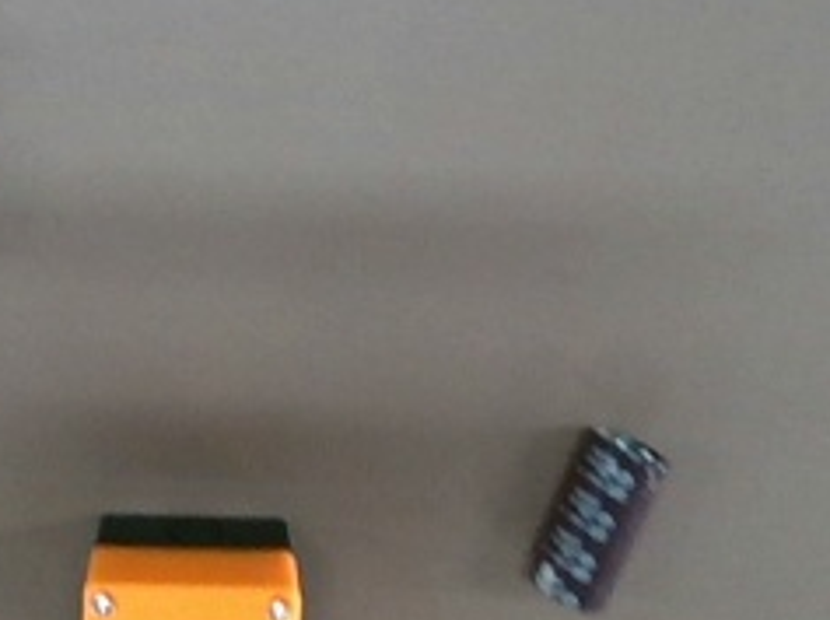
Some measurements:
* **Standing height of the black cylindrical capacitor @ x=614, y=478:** 29 mm.
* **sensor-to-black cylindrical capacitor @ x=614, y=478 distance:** 484 mm.
